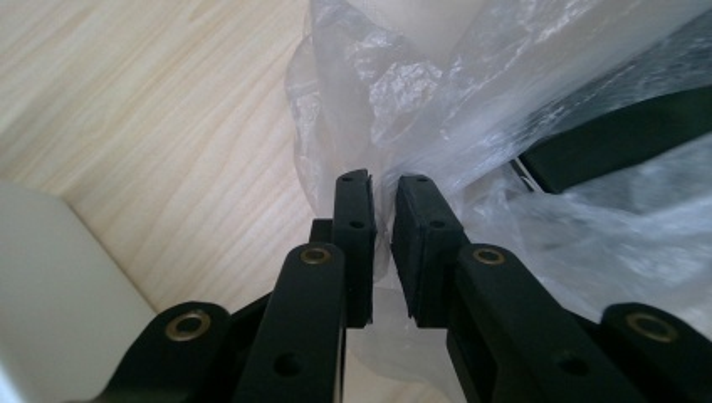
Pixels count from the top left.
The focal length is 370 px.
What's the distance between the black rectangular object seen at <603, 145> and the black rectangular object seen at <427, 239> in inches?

3.8

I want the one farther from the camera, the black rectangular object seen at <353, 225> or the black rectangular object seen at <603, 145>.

black rectangular object seen at <603, 145>

